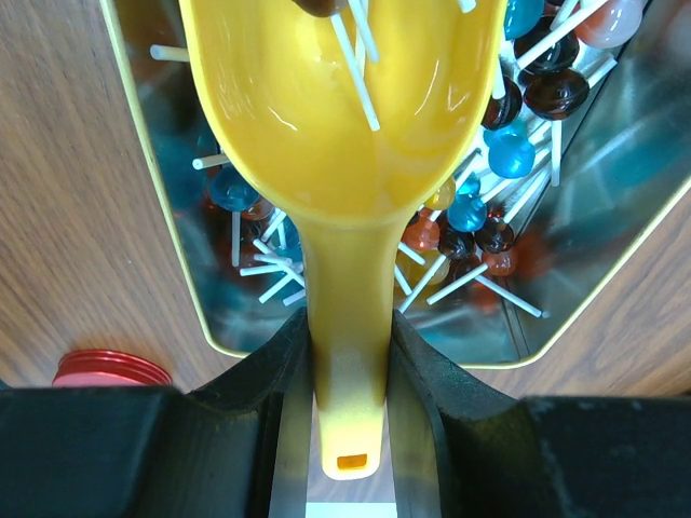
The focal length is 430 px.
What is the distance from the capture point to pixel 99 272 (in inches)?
7.41

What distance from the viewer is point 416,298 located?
177 millimetres

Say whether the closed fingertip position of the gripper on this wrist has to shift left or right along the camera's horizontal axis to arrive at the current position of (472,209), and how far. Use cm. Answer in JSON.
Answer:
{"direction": "right", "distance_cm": 4.2}

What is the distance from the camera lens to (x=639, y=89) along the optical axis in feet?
0.364

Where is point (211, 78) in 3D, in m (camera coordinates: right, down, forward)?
(-0.027, -0.036, 0.080)

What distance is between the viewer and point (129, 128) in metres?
0.136

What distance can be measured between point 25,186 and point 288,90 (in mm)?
117

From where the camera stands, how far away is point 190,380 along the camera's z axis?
26.5cm

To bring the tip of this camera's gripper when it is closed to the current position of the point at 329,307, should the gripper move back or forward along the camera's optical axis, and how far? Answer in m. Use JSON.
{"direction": "back", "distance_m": 0.041}

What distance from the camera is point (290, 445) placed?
0.084m

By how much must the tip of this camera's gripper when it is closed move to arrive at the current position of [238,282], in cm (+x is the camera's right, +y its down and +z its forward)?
(-4.3, -1.2, 1.3)

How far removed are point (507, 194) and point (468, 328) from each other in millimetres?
58

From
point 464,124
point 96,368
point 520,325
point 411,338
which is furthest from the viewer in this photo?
point 96,368

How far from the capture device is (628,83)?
0.114 metres

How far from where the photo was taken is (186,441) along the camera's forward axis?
0.136ft

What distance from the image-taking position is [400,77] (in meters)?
0.102

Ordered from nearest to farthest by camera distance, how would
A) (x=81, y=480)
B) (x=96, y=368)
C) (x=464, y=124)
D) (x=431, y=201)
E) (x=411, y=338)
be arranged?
(x=81, y=480), (x=464, y=124), (x=411, y=338), (x=431, y=201), (x=96, y=368)

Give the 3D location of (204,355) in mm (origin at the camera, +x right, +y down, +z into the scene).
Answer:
(-86, 52, 243)

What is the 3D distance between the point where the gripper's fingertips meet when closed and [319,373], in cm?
3.4

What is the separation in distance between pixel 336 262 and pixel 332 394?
0.041 meters

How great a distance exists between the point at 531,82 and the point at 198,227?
106mm

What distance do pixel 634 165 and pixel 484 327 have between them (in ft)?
0.274

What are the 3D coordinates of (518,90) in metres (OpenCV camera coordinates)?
(0.045, -0.048, 0.115)

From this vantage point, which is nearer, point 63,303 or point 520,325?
point 520,325

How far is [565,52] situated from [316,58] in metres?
0.062

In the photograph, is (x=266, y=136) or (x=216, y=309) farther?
(x=216, y=309)

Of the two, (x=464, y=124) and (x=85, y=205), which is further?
(x=85, y=205)
